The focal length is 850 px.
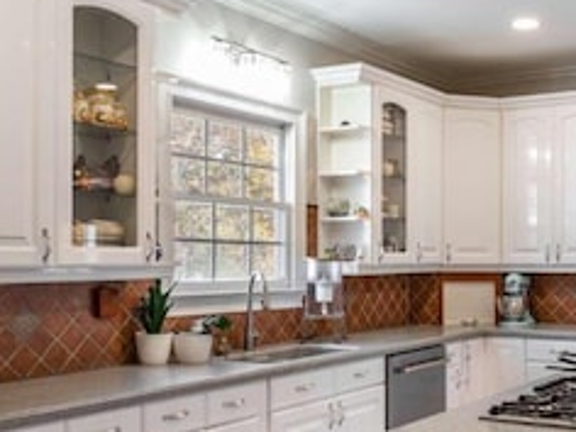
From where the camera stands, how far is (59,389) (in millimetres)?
3061

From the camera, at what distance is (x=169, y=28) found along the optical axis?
3.96m

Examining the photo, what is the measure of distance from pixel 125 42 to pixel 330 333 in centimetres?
199

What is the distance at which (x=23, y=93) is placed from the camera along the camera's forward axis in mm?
3032

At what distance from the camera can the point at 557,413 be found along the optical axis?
2141 millimetres

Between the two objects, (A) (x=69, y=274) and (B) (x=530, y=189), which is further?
(B) (x=530, y=189)

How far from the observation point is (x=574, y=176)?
503 cm

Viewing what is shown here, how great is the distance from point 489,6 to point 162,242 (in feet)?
6.80

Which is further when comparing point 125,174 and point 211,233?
point 211,233

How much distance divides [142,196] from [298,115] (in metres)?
1.45

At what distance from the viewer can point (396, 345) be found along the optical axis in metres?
4.28

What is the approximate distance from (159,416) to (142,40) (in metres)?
1.42

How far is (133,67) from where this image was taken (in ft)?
11.3

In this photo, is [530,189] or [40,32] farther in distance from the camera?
[530,189]

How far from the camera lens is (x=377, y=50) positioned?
5.24 metres

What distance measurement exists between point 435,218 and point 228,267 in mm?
1476

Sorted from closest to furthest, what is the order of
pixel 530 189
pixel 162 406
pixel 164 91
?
pixel 162 406, pixel 164 91, pixel 530 189

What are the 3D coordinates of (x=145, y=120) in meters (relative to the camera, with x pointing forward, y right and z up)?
(3.43, -0.52, 0.36)

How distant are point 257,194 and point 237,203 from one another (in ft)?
0.51

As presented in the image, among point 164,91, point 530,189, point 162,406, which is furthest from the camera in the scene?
point 530,189

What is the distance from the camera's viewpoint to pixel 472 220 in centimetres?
530

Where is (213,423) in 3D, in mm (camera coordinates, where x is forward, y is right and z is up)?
(3257, -264, -778)

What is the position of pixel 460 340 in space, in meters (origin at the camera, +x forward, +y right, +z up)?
(4.76, 0.99, -0.72)
